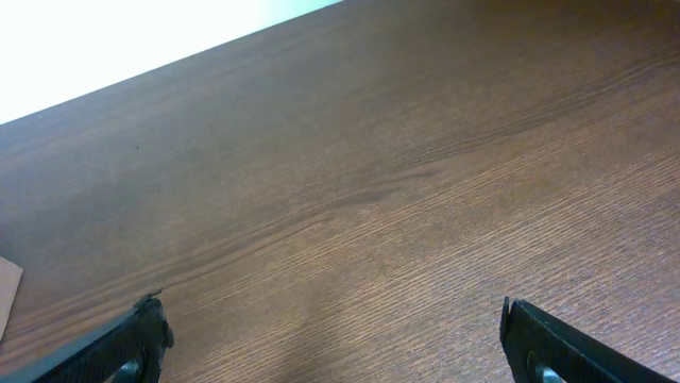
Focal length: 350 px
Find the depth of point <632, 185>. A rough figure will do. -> Roughly 25 cm from the viewpoint.
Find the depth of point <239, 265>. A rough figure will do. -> Roughly 27 cm from the viewpoint.
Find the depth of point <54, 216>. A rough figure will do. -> Roughly 35 cm from the viewpoint.
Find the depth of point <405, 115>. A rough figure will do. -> Roughly 35 cm from the viewpoint.
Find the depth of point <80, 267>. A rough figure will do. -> Roughly 29 cm from the viewpoint.
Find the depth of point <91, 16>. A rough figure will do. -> Roughly 47 cm from the viewpoint.
